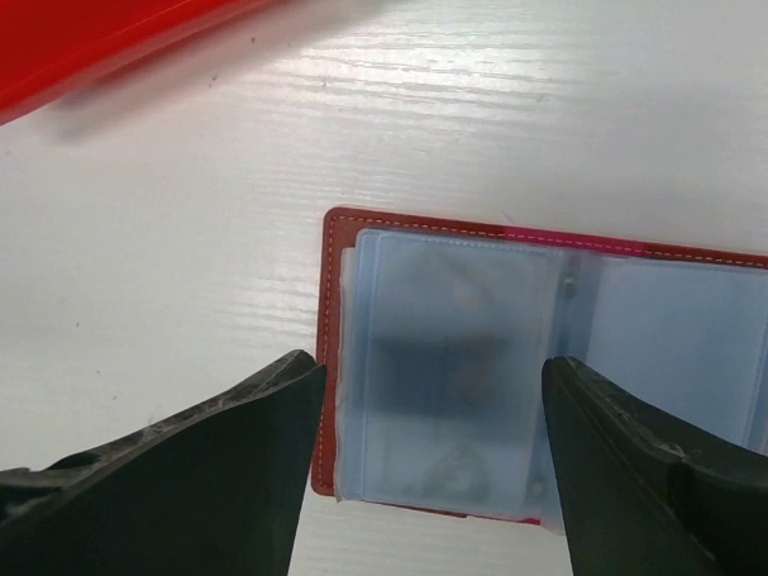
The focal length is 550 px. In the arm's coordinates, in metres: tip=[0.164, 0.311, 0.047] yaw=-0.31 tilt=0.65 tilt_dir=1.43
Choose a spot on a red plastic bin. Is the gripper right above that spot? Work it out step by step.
Red plastic bin: pixel (3, 53)
Where the gripper would land: (443, 336)
Gap right in the image: about -0.112 m
Gap up in the image: about 0.082 m
Image right, in the arm's axes = (cos(yaw), sin(yaw)) = (cos(-0.31), sin(-0.31)) = (0.952, -0.305)
Image up, in the arm's axes = (-sin(yaw), cos(yaw)) = (0.305, 0.952)
Move = gap right * image right + gap up * image up = -0.112 * (0.952, -0.305) + 0.082 * (0.305, 0.952) = (-0.082, 0.112) m
Goal = tip + move = (0.164, 0.311) + (-0.082, 0.112) = (0.082, 0.423) m
Distance to move = sqrt((-0.082)^2 + 0.112^2) = 0.139 m
Lined up (within 0.02 m)? 0.139 >= 0.02, so no
